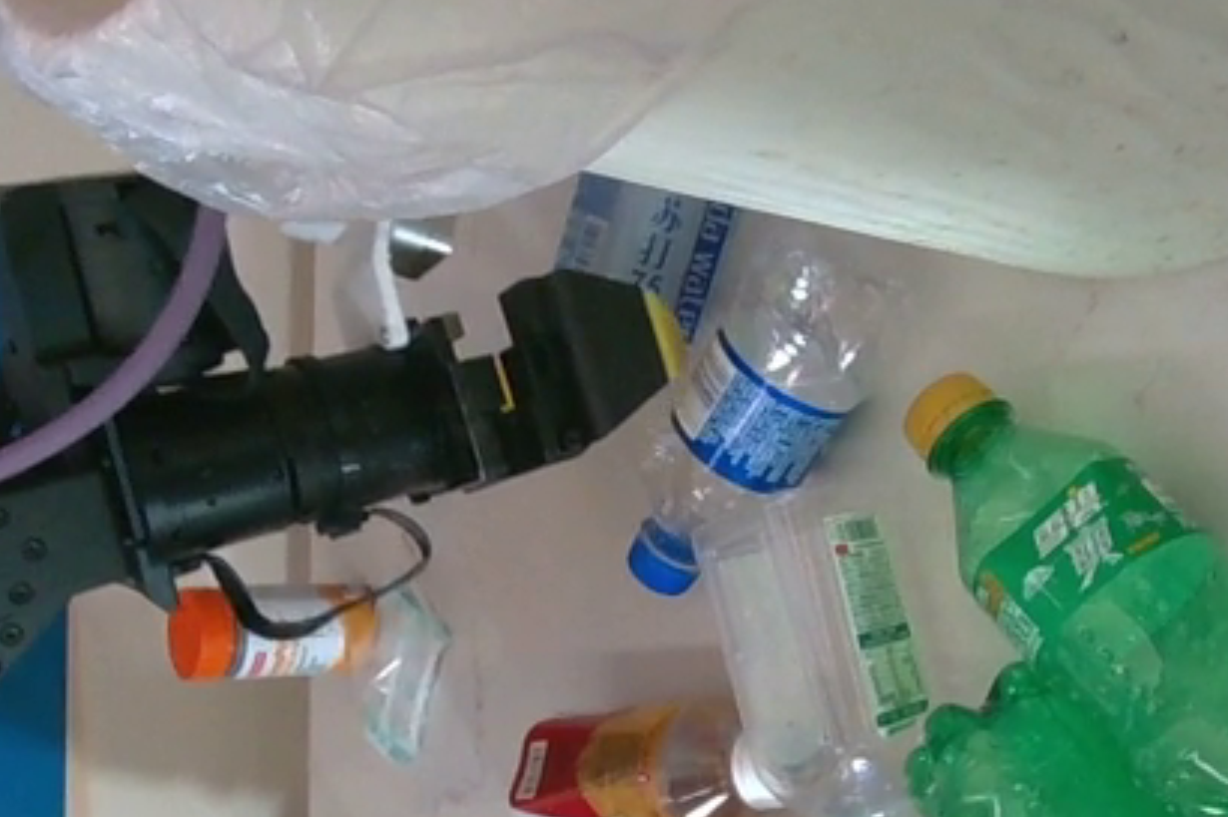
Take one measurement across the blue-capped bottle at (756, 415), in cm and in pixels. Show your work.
Actual span ≈ 5.9 cm
Edge pixels: (678, 384), (828, 444)
Span in the image = √((828 − 678)² + (444 − 384)²) = 162 px
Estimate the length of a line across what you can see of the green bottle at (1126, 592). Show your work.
Actual span ≈ 5.5 cm
Edge pixels: (1040, 671), (1195, 530)
Span in the image = √((1195 − 1040)² + (671 − 530)²) = 210 px
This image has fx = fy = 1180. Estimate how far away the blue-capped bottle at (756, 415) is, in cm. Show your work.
Distance from the camera = focal length × actual span ÷ span in the image = 1180 × 5.9 ÷ 162 = 43.0 cm
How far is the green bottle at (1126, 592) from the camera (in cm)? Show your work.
Distance from the camera = focal length × actual span ÷ span in the image = 1180 × 5.5 ÷ 210 = 30.9 cm
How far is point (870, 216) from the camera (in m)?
0.278
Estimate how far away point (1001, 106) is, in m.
0.222
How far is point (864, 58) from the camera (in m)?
0.193
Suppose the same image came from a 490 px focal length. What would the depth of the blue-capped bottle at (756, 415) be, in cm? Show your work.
Distance from the camera = focal length × actual span ÷ span in the image = 490 × 5.9 ÷ 162 = 17.8 cm
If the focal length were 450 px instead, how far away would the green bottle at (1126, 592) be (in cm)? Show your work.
Distance from the camera = focal length × actual span ÷ span in the image = 450 × 5.5 ÷ 210 = 11.8 cm
